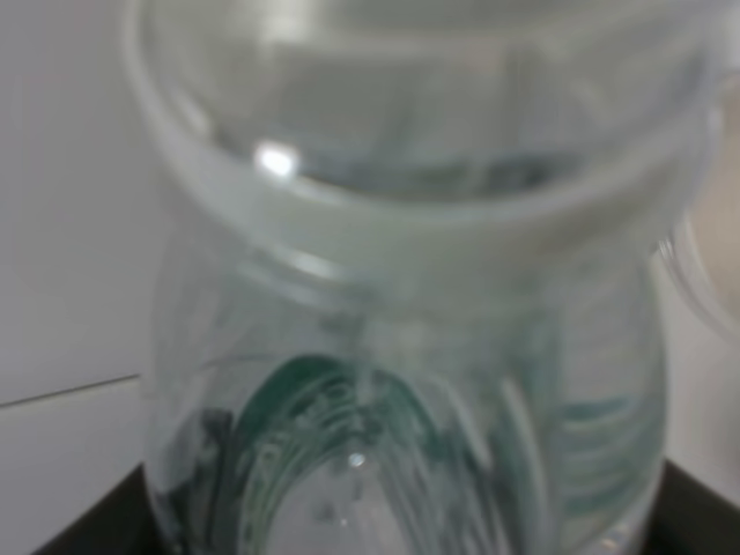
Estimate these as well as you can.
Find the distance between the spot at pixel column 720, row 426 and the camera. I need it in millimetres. 304 millimetres.
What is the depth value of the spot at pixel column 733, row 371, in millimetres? 289 millimetres.
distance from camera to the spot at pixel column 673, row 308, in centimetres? 32.1 centimetres.
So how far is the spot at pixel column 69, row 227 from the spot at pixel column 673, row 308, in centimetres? 25.7 centimetres.
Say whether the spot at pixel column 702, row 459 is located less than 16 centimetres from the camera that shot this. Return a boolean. False
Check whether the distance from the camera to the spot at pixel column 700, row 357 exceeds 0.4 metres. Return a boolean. False
